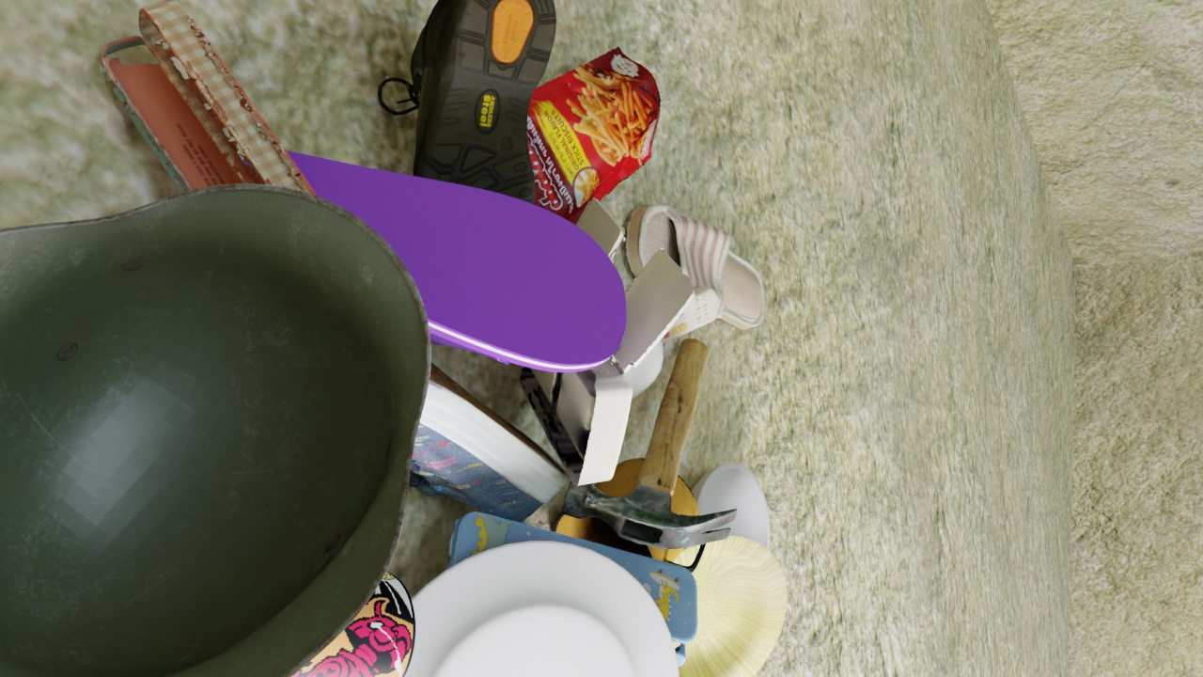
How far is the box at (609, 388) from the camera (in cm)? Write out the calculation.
Edges: (668, 254), (571, 479)
Real span across the view: about 18.7 cm
Span in the image = sqrt((668 - 571)^2 + (479 - 254)^2) = 245 px
Focal length: about 860 px
Depth = focal length * real span / span in the image = 860 * 18.7 / 245 = 65.6 cm
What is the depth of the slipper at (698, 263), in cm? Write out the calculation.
Edges: (626, 226), (764, 297)
Real span across the view: about 17.4 cm
Span in the image = sqrt((764 - 626)^2 + (297 - 226)^2) = 155 px
Depth = focal length * real span / span in the image = 860 * 17.4 / 155 = 96.5 cm
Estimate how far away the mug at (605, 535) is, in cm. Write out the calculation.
Edges: (558, 518), (682, 551)
Real span across the view: about 11.2 cm
Span in the image = sqrt((682 - 558)^2 + (551 - 518)^2) = 128 px
Depth = focal length * real span / span in the image = 860 * 11.2 / 128 = 75.2 cm
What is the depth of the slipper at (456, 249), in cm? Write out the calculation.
Edges: (309, 184), (620, 276)
Real span across the view: about 22.3 cm
Span in the image = sqrt((620 - 309)^2 + (276 - 184)^2) = 324 px
Depth = focal length * real span / span in the image = 860 * 22.3 / 324 = 59.2 cm
